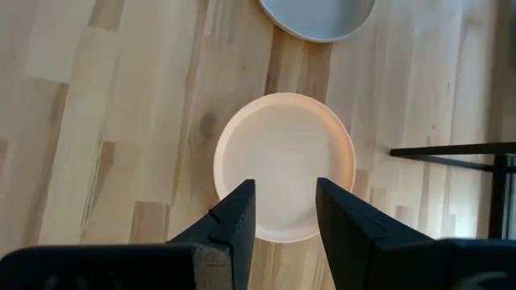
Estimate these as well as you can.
forward end effector travel left to the peach plate at pixel (284, 166): 8.6 inches
